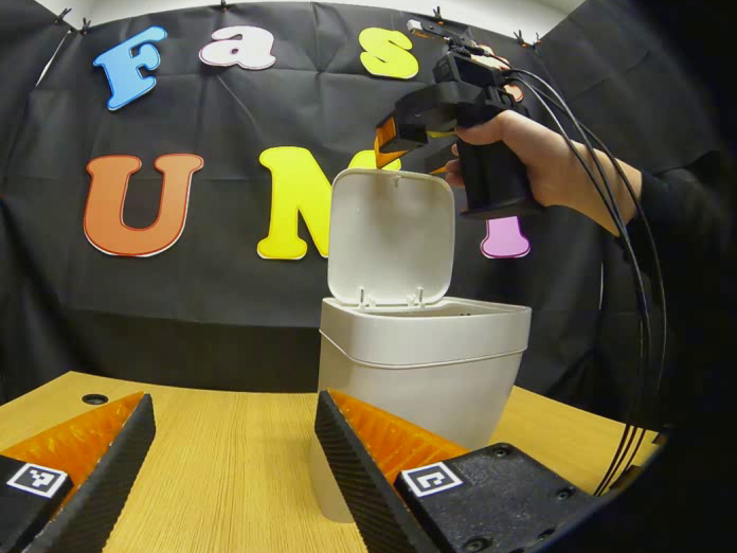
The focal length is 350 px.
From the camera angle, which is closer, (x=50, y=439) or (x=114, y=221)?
(x=50, y=439)

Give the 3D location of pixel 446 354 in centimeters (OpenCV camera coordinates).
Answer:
(6.4, 6.7, 25.4)

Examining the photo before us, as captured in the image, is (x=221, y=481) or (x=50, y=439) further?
(x=221, y=481)

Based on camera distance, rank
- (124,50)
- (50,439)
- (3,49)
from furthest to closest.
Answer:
(124,50), (3,49), (50,439)

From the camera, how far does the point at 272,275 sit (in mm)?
662

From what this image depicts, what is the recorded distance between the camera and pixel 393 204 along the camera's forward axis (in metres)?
0.426

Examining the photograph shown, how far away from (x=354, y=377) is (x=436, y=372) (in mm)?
65

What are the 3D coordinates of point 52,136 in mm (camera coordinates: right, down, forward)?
(-730, -401, 480)

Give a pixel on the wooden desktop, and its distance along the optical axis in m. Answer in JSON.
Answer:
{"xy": [225, 506], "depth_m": 0.271}

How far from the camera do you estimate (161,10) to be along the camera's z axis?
605mm

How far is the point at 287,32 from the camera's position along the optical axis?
27.97 inches

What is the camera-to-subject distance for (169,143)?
618mm

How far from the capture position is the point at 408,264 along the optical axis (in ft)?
1.461

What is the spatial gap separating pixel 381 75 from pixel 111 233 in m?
0.828

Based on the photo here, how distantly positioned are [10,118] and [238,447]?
991 mm

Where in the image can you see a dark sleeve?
(679, 198)

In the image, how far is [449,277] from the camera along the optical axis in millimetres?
465

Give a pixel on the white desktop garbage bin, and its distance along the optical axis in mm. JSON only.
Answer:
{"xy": [425, 379], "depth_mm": 252}

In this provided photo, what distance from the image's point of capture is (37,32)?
33.7 centimetres

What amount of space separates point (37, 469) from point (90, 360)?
0.719 meters
